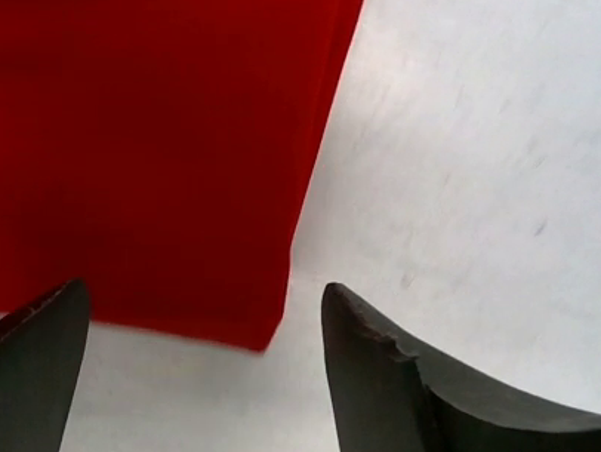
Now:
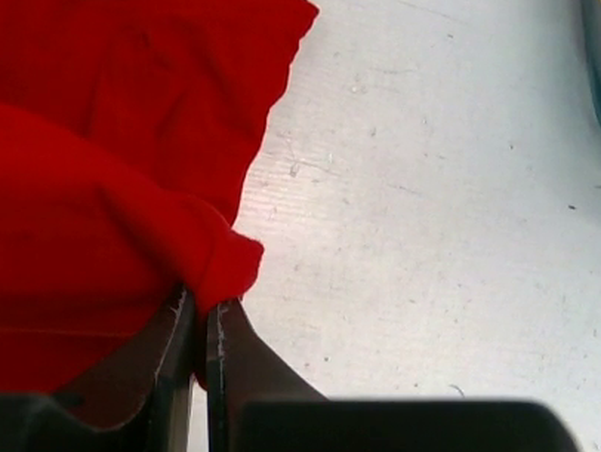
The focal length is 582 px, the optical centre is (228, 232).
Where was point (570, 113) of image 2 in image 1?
out of view
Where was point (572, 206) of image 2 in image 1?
out of view
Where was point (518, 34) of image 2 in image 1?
out of view
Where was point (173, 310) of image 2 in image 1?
on the gripper
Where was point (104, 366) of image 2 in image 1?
on the gripper
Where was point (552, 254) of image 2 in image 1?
out of view
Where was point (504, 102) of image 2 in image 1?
out of view
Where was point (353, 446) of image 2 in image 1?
on the gripper
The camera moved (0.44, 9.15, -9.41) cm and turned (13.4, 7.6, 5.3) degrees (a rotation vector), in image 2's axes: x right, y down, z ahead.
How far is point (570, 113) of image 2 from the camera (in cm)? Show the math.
Match in image 1: out of view, so can't triangulate
Depth by eye ≈ 32.3 cm
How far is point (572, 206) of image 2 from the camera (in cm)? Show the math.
Match in image 1: out of view, so can't triangulate
Depth by eye ≈ 32.5 cm
